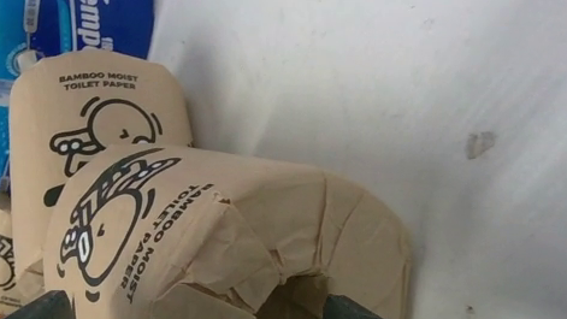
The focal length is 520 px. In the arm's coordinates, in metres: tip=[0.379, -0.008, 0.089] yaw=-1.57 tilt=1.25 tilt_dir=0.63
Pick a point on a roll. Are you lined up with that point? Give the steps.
Roll: at (205, 244)
Spot straight below the gripper: (196, 301)
Gap right in the picture ≈ 0.014 m
Gap up in the picture ≈ 0.016 m
Picture right, in the arm's axes = (cos(yaw), sin(yaw)) = (cos(-1.57), sin(-1.57)) = (0.001, -1.000)
Picture up, in the arm's axes = (-sin(yaw), cos(yaw)) = (1.000, 0.001)
Move = gap right · picture right + gap up · picture up = 0.014 · (0.001, -1.000) + 0.016 · (1.000, 0.001) = (0.016, -0.014) m
New position = tip + move = (0.379, -0.008) + (0.016, -0.014) = (0.395, -0.022) m
Distance to move = √(0.016² + (-0.014)²) = 0.021 m
Lined up (within 0.02 m)? 0.021 ≥ 0.02, so no
